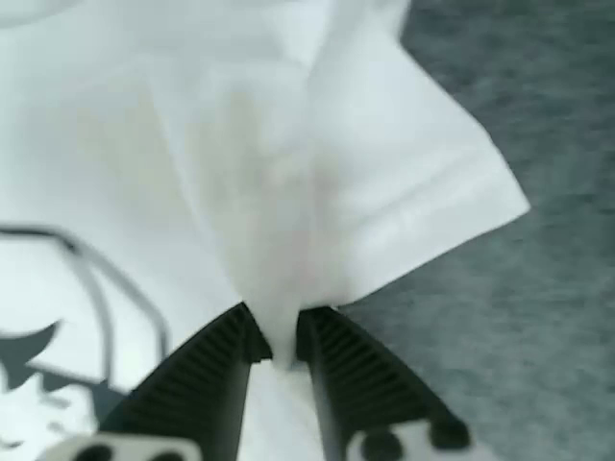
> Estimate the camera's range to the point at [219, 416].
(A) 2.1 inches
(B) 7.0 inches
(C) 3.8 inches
(C)
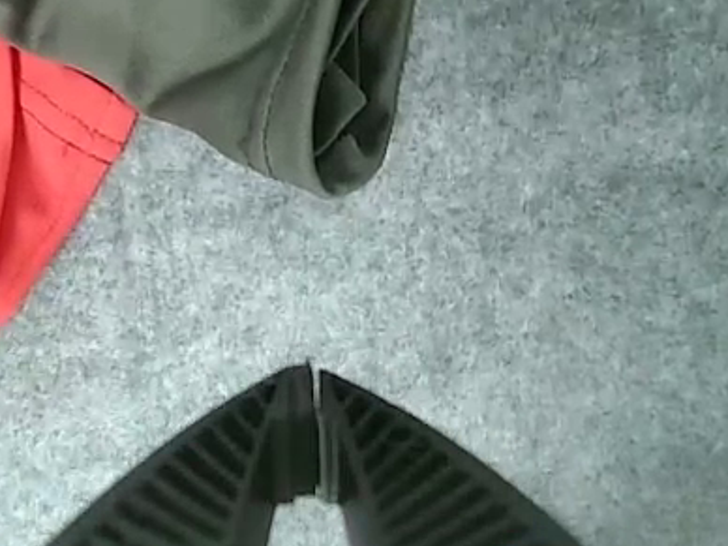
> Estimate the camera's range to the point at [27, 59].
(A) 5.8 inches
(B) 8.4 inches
(B)
